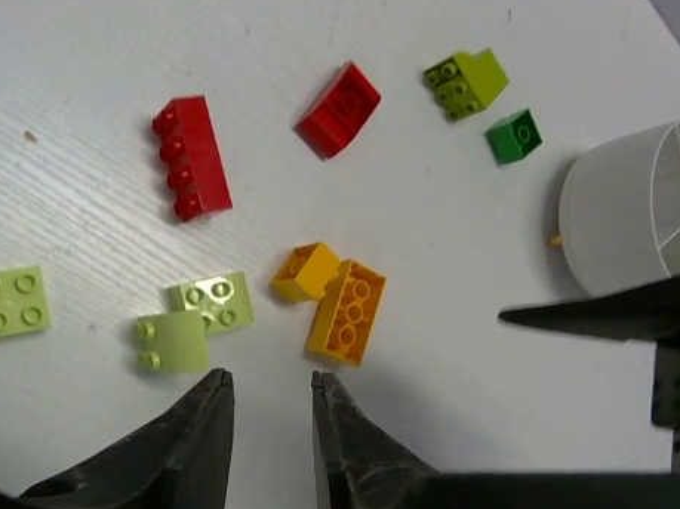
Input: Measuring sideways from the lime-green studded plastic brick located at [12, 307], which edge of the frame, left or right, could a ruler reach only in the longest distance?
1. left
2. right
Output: 2.
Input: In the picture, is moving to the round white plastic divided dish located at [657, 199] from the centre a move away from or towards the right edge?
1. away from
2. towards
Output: 2.
